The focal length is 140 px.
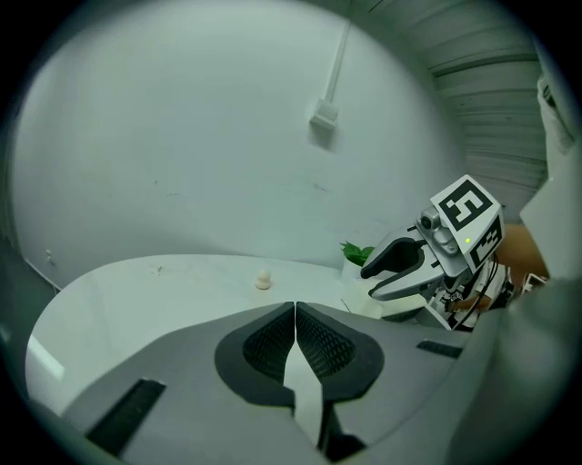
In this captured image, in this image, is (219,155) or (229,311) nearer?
(229,311)

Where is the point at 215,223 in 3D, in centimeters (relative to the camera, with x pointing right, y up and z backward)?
(-26.1, 3.4, -43.1)

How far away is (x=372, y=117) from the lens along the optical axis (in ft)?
1.495

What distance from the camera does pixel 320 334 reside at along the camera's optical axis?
75 millimetres

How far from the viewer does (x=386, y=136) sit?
505 mm

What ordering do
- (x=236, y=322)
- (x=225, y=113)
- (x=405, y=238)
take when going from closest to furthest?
(x=236, y=322) < (x=405, y=238) < (x=225, y=113)

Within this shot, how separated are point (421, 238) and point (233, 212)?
1.581 feet

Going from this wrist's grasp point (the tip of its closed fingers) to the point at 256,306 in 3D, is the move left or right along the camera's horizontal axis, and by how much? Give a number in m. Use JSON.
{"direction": "left", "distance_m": 0.090}

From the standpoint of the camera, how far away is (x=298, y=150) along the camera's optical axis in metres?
0.431

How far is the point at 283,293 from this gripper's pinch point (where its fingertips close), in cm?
27.0

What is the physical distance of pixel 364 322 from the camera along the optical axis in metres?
0.068

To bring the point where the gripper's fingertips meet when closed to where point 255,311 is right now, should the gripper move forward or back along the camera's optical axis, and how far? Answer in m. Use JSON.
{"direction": "back", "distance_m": 0.026}

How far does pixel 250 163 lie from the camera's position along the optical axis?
0.403 metres

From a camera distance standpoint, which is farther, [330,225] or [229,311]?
[330,225]

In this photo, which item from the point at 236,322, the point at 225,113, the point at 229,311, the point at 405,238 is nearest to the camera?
the point at 236,322

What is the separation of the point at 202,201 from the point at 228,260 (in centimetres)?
21.3

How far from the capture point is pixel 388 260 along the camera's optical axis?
0.196 metres

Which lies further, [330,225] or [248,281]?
[330,225]

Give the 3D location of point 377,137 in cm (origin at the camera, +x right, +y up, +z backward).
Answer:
(38.9, 44.2, -49.5)

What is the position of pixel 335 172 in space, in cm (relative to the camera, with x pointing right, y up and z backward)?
(16.4, 24.0, -49.5)

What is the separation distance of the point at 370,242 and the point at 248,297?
643 millimetres

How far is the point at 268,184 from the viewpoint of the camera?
0.443 metres

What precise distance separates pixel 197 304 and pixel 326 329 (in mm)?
281

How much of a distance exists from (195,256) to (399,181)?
0.980m

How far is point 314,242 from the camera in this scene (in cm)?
56.6

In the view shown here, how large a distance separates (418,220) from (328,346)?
209mm

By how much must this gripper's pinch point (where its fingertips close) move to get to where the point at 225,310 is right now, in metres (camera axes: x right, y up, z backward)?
(-0.148, -0.105, -0.136)
